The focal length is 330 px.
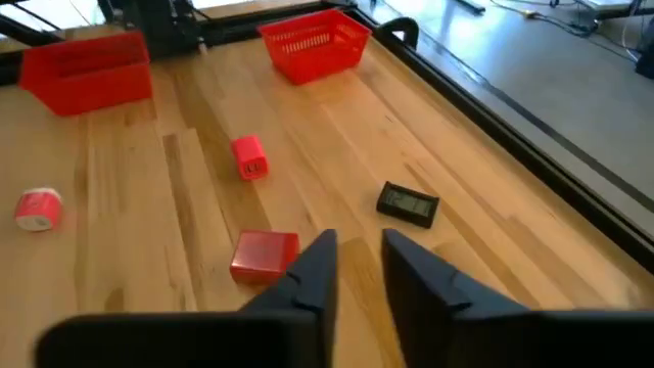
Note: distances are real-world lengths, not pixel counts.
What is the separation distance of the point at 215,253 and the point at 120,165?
0.619 feet

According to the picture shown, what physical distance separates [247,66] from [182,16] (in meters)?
0.15

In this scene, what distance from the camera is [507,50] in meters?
2.37

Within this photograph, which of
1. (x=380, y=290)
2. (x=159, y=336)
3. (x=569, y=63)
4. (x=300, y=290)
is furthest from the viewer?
(x=569, y=63)

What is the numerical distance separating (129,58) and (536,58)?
8.465ft

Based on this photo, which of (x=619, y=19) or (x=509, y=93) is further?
(x=619, y=19)

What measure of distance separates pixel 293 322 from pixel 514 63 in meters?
2.67

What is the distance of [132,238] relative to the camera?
34.0cm

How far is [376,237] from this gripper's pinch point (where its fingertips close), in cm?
24.4

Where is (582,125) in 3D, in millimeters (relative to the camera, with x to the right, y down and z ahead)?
(1397, -327, 1839)

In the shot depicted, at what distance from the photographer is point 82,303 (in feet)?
0.97

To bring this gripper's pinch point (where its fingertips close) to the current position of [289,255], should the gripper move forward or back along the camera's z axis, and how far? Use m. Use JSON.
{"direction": "forward", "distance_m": 0.194}

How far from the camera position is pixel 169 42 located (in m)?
0.57

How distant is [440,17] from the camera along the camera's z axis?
2.71 m

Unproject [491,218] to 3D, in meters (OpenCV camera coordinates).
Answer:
(0.174, 0.039, 0.367)

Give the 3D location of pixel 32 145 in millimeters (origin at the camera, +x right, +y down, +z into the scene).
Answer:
(-392, -49, 425)

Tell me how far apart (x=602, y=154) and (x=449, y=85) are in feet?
5.54

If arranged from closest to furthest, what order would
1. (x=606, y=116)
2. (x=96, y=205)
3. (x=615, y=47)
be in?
(x=96, y=205) < (x=606, y=116) < (x=615, y=47)

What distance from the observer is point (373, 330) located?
11.25 inches

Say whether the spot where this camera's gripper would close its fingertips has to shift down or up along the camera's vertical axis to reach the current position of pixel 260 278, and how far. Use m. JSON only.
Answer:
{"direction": "down", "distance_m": 0.067}

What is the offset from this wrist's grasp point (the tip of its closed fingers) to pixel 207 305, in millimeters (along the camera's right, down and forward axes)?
(-124, 91, 189)

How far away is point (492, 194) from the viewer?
0.39 m

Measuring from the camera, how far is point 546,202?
0.38m

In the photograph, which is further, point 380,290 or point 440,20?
point 440,20

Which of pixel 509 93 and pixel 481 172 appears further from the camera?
pixel 509 93

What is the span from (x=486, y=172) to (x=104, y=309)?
1.419ft

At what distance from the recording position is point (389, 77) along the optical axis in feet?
1.81
